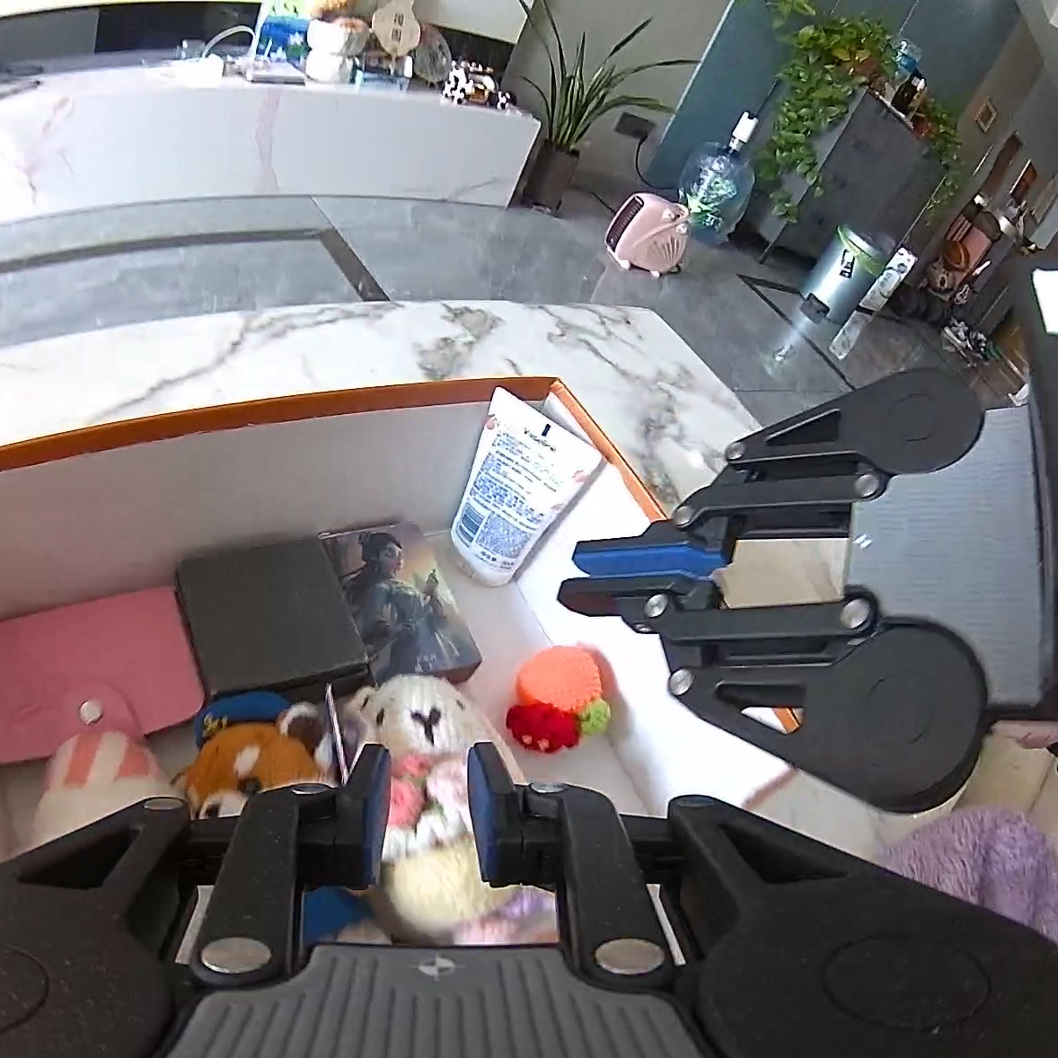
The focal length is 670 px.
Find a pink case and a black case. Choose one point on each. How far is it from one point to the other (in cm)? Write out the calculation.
Pink case: pixel (120, 654), depth ≈ 27.3 cm
Black case: pixel (265, 613), depth ≈ 28.9 cm
Offset across the image ≈ 6.7 cm
Depth offset = 28.9 - 27.3 = 1.6 cm
Straight-line distance = √(offset across the image² + depth offset²) = √(6.7² + 1.6²) = 6.9 cm
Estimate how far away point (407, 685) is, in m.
0.28
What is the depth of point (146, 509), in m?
0.26
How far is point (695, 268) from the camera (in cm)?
199.8
